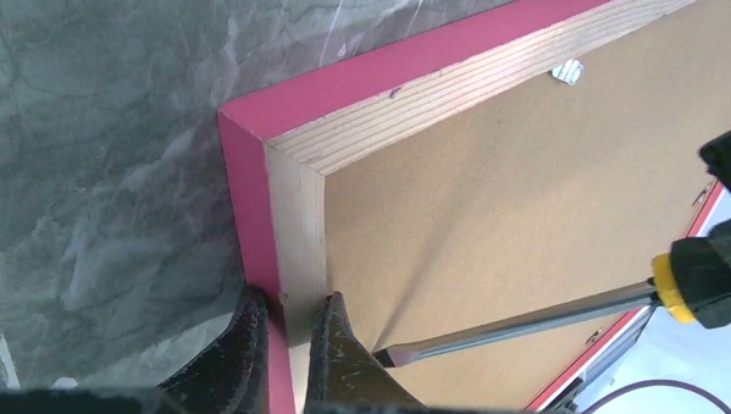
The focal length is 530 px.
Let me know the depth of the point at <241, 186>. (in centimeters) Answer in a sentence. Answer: It's 11.8 cm away.
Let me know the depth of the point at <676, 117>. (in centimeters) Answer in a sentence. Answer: It's 29.0 cm away.
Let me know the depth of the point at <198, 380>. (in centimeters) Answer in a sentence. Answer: It's 7.9 cm away.
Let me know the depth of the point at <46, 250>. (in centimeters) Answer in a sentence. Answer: It's 10.0 cm away.
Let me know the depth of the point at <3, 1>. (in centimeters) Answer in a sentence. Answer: It's 7.8 cm away.
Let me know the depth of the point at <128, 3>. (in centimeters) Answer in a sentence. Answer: It's 9.0 cm away.
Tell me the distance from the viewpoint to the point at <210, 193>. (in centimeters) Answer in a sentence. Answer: It's 12.2 cm away.
